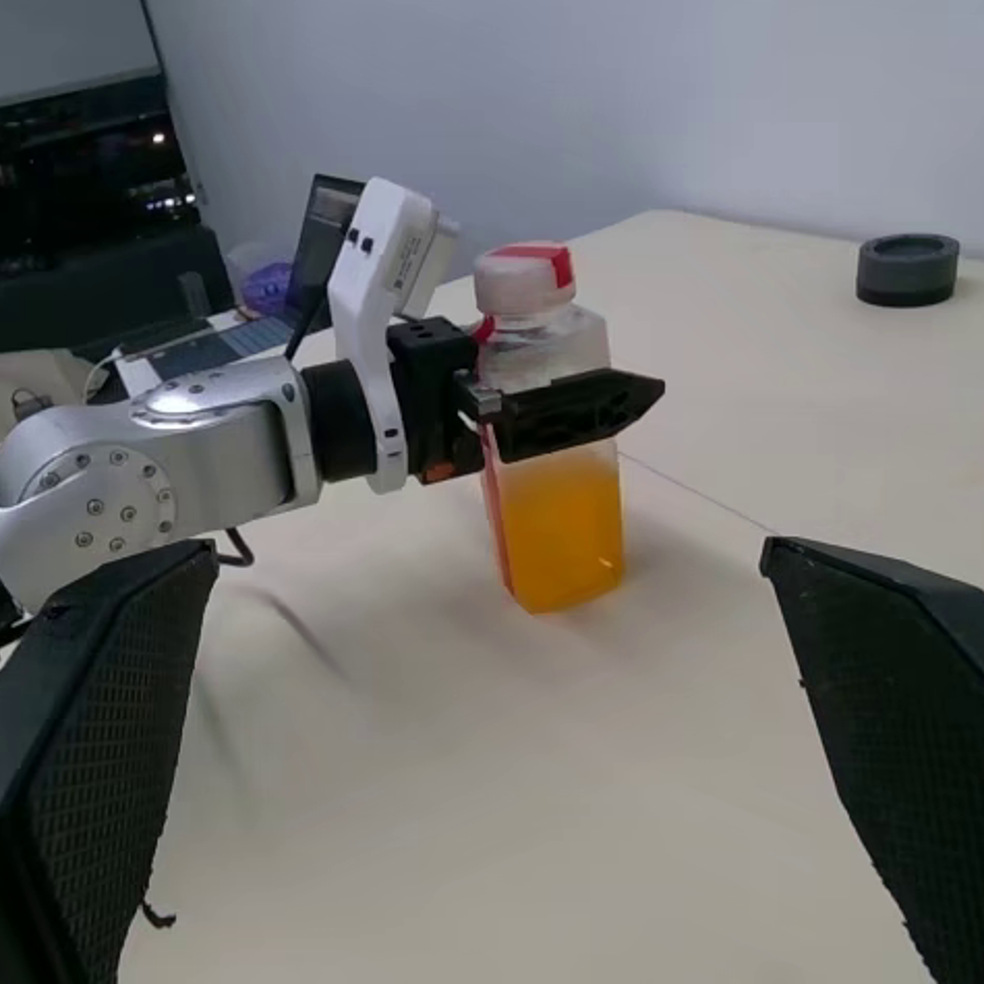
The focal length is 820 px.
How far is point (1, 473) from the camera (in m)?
0.269
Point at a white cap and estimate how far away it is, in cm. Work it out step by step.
Location: (527, 278)
Edge pixels: (474, 282), (573, 274)
Apparent span = sqrt((573 - 474)^2 + (282 - 274)^2) = 99 px
Actual span: about 3.7 cm
Distance from the camera = focal length * actual span / apparent span = 820 * 3.7 / 99 = 30.6 cm
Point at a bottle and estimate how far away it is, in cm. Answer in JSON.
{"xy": [554, 506], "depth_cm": 32.9}
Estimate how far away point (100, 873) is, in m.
0.066
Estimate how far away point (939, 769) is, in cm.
7.0
